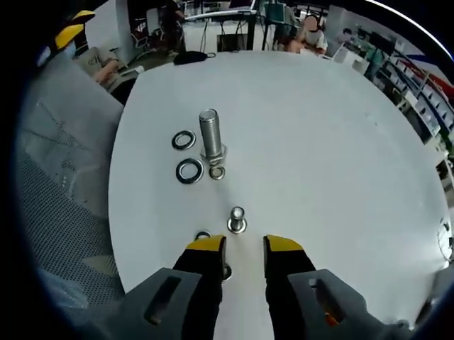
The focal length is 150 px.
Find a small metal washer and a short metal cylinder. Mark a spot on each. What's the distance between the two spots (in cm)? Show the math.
Small metal washer: pixel (218, 168), depth ≈ 18.2 cm
Short metal cylinder: pixel (208, 118), depth ≈ 13.1 cm
Gap across the image ≈ 4.5 cm
Depth gap = 18.2 - 13.1 = 5.1 cm
Distance = sqrt(gap across the image^2 + depth gap^2) = sqrt(4.5^2 + 5.1^2) = 6.8 cm
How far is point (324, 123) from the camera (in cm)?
23.7
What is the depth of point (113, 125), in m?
0.238
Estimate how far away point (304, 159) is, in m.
0.194
